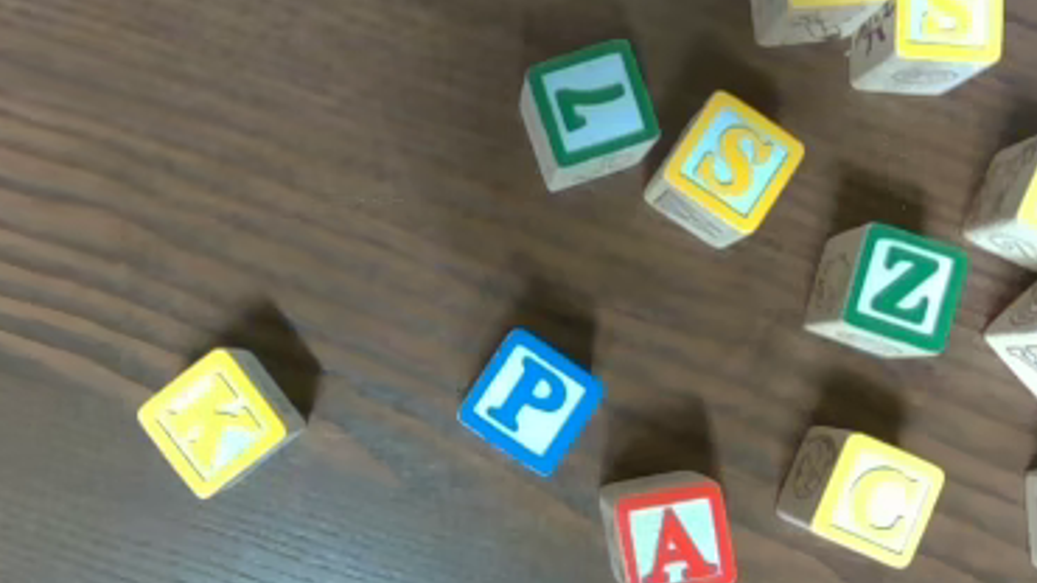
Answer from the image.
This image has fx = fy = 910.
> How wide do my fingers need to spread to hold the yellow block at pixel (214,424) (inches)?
1.2 in
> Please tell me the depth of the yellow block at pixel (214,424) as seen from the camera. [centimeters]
24.3 cm
